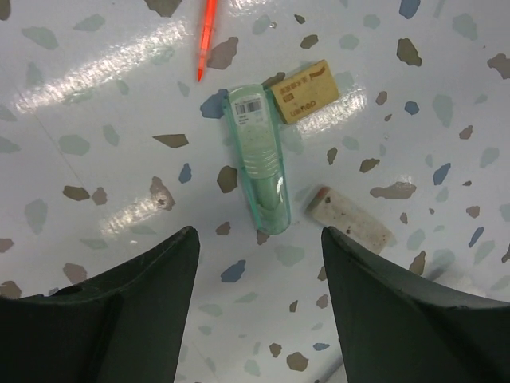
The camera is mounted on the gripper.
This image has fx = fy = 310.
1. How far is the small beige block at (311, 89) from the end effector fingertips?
8.0 cm
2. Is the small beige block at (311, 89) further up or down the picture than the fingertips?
Up
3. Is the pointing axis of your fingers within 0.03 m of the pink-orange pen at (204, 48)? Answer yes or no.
No
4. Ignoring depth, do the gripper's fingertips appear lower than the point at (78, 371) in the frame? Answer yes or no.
No
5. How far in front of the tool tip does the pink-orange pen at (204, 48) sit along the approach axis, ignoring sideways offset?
7.6 cm
